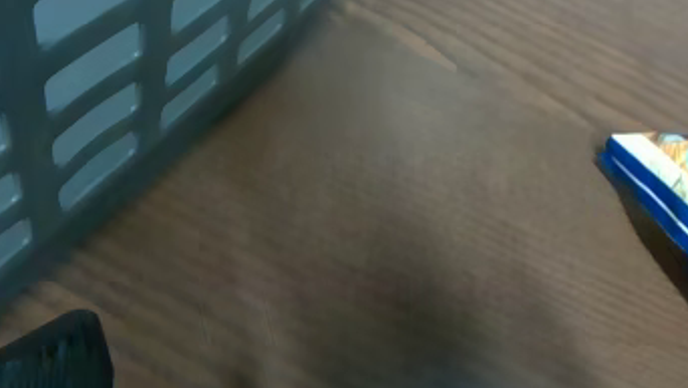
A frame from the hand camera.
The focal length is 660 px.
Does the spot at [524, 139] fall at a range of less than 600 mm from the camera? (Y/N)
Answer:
Y
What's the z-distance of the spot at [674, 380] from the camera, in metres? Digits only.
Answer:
0.236
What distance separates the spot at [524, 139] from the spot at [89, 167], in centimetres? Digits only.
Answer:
17.8
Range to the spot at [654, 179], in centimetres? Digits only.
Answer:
24.9
